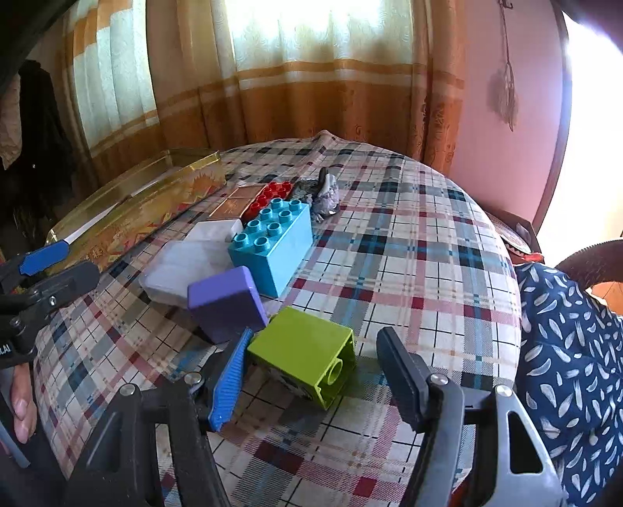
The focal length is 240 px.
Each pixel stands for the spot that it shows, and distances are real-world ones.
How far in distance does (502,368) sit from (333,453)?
10.0 centimetres

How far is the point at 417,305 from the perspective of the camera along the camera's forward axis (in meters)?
0.137

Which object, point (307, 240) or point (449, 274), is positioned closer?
point (449, 274)

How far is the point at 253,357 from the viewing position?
4.14 inches

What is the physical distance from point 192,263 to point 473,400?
182mm

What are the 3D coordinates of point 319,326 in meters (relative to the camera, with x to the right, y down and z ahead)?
(0.002, 0.026, 0.105)

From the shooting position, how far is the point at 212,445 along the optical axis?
85 mm

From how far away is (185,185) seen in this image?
252mm

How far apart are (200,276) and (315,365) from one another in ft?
0.340

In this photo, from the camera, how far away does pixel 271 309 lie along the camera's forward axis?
15.4 cm

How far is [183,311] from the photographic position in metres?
0.157

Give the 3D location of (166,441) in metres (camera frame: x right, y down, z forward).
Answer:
(-0.079, 0.092, 0.084)

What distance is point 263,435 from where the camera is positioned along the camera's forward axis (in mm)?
91

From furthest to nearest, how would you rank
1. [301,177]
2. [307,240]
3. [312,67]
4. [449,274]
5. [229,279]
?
[312,67], [301,177], [307,240], [449,274], [229,279]

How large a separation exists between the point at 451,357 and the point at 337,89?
0.661 meters

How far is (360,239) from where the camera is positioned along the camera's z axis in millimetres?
195

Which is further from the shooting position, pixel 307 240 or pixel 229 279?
pixel 307 240

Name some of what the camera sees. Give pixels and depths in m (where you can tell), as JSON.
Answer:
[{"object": "blue patterned cushion", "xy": [565, 351]}, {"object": "dark figurine", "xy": [325, 193], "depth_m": 0.199}, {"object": "purple box", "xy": [226, 300], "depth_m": 0.117}, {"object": "green block", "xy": [308, 351], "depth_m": 0.097}, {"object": "blue brick", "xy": [273, 242], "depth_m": 0.145}]
